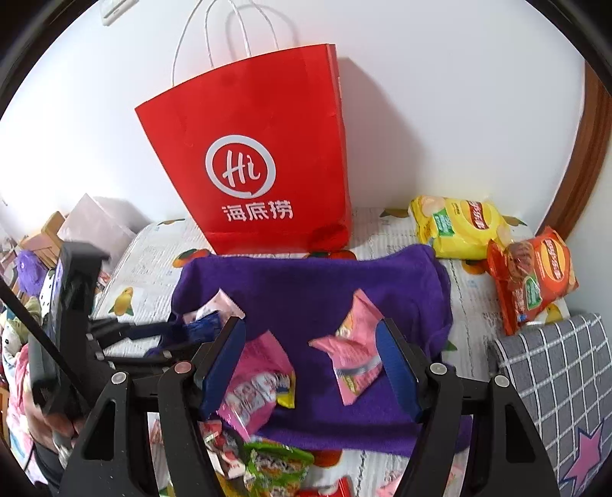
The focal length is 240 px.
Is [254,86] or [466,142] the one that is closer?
[254,86]

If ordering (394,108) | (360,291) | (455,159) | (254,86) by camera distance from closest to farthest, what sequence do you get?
(254,86), (360,291), (394,108), (455,159)

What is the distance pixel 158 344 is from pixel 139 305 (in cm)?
15.3

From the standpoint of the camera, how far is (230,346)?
92mm

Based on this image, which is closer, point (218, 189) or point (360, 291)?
point (360, 291)

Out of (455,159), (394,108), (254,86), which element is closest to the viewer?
(254,86)

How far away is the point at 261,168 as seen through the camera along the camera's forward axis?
0.781 ft

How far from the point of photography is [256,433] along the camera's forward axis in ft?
0.56

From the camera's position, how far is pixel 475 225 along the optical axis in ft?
0.93

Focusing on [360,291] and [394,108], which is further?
[394,108]

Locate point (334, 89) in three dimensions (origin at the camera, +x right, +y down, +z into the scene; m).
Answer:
(0.021, -0.153, 0.171)

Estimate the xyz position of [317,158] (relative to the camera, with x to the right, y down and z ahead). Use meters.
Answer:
(0.007, -0.104, 0.226)

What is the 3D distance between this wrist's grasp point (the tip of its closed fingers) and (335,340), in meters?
0.09

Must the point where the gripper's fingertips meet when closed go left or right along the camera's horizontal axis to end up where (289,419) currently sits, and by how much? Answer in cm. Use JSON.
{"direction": "left", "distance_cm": 2.3}

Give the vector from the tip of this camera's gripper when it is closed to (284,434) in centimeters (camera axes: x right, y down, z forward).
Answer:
(-2.4, 11.9, 3.9)

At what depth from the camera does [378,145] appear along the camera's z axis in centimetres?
31.2

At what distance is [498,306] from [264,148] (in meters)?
0.35

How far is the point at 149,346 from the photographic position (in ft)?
0.91

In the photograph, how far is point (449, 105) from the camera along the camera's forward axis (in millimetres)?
236

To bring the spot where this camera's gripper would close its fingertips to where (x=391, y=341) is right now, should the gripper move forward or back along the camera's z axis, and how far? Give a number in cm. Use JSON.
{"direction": "back", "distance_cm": 3.6}

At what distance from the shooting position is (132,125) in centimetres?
29.2

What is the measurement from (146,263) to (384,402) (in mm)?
474

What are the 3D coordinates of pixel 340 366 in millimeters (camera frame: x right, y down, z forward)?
(29, 101, 208)

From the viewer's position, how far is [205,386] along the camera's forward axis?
0.07 meters

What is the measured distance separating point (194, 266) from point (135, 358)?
20.0 cm

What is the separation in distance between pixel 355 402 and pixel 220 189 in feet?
0.94

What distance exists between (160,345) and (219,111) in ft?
0.89
